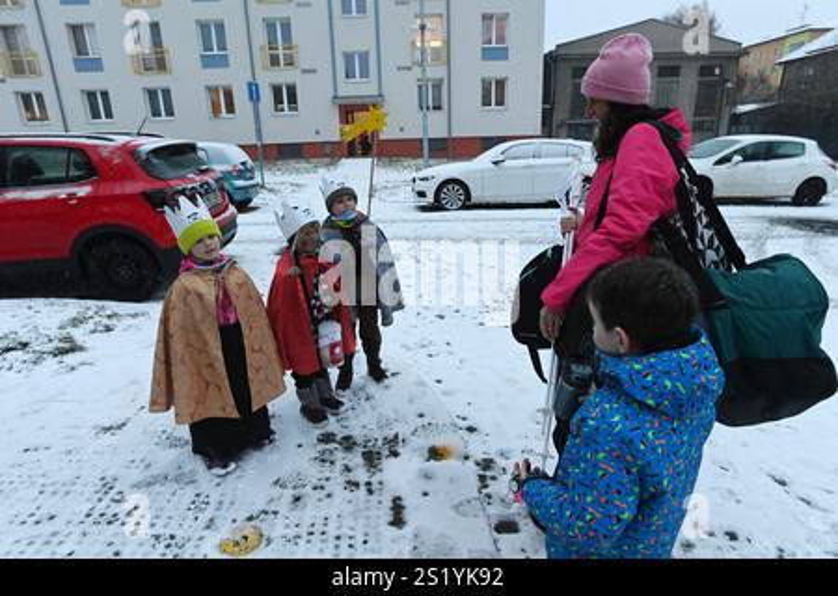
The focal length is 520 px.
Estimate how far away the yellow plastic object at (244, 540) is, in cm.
236.1
